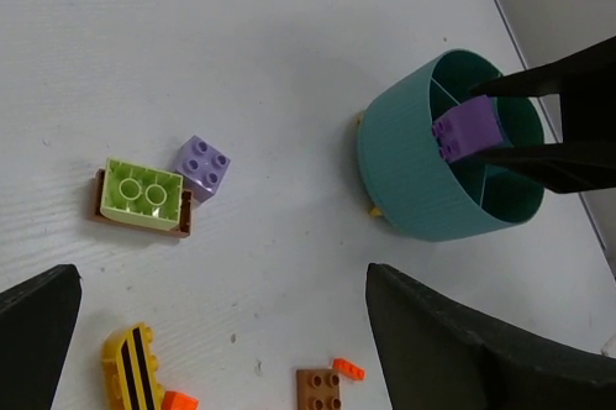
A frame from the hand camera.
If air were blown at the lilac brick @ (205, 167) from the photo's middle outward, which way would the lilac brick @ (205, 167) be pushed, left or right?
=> left
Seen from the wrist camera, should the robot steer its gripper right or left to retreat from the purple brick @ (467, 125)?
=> left
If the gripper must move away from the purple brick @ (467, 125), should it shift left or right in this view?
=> left
